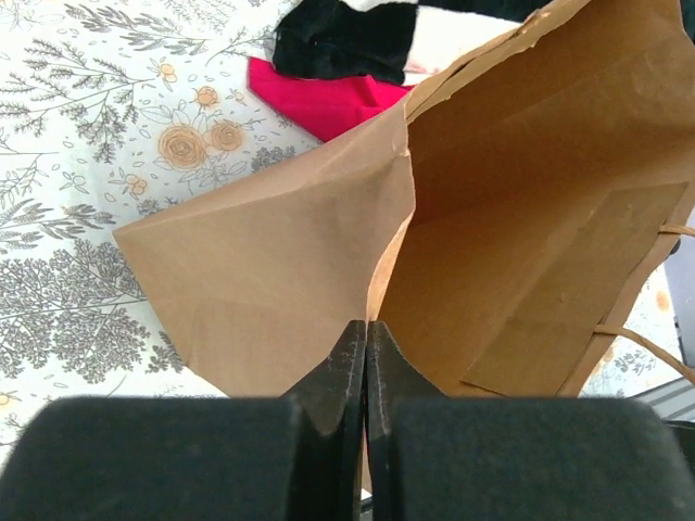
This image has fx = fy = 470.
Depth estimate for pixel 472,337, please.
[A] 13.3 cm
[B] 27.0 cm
B
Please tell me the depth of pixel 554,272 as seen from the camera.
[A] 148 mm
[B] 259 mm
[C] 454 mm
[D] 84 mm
B
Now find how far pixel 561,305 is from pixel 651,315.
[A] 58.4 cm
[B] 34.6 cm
A
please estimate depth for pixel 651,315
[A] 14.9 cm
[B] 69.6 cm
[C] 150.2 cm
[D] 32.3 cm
B
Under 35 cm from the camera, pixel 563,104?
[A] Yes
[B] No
A
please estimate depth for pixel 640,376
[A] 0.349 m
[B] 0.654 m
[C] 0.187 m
B
